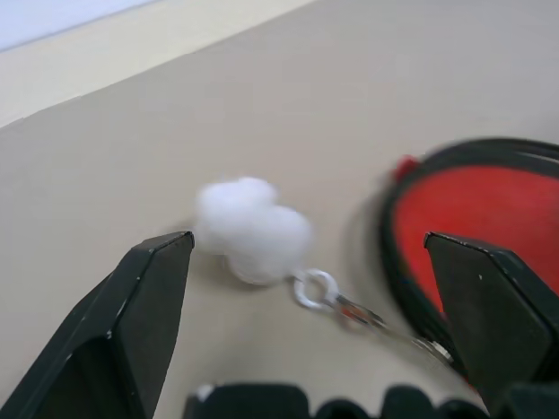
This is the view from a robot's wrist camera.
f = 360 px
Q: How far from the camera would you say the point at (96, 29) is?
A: 45.2cm from the camera.
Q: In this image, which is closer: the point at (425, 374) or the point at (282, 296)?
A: The point at (425, 374) is the nearer one.
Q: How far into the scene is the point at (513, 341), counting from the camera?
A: It's about 6.6cm away.
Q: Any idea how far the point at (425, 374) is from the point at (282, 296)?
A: Best guess: 8.0cm.
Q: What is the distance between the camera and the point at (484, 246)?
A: Estimated at 8.0cm.
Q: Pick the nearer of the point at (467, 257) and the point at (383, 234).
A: Going with the point at (467, 257).
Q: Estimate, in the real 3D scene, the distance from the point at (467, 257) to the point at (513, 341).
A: Somewhere around 2.2cm.
